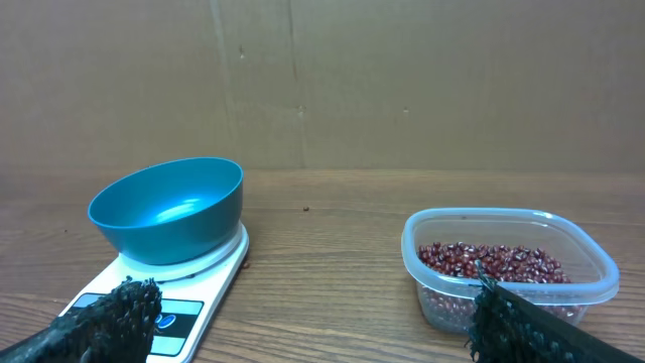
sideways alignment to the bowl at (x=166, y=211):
20.7 cm to the left
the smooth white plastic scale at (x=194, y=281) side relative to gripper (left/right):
left
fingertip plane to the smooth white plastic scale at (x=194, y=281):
19.3 cm
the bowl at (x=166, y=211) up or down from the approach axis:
down
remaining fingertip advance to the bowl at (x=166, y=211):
30.5 cm
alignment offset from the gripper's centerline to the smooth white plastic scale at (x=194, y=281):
13.3 cm to the left / 16.7 cm down
